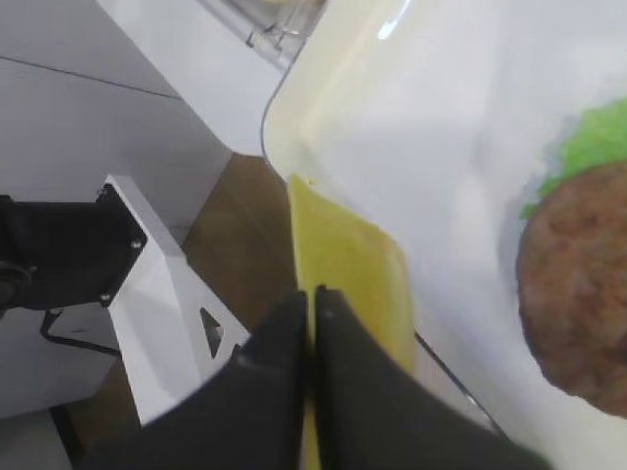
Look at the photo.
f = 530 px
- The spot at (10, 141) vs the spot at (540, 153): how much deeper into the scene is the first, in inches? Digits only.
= 32.8
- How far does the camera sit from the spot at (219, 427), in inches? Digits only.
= 2.5
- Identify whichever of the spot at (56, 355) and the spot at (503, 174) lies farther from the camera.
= spot at (56, 355)
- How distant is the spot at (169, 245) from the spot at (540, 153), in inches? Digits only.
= 13.7
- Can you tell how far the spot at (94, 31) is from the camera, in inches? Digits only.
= 39.8
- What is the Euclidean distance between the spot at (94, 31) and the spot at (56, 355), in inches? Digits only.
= 42.5
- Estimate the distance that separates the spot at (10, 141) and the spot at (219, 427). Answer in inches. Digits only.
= 46.5
